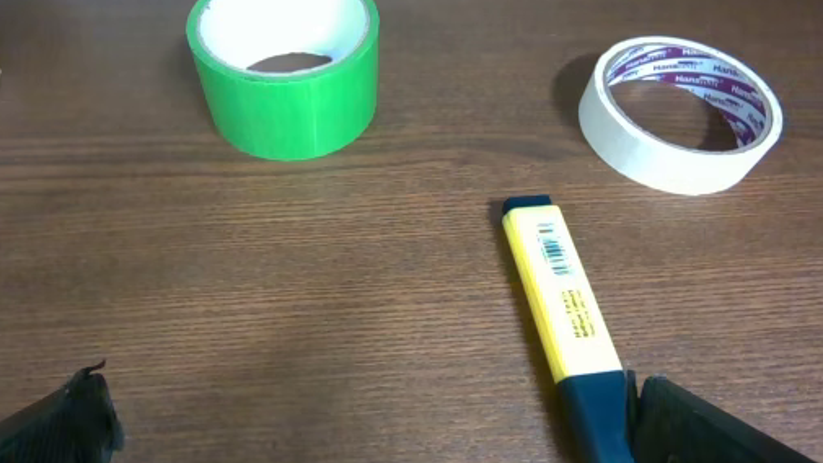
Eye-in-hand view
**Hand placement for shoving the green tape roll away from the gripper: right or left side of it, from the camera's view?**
right

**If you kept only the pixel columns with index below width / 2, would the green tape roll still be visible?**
yes

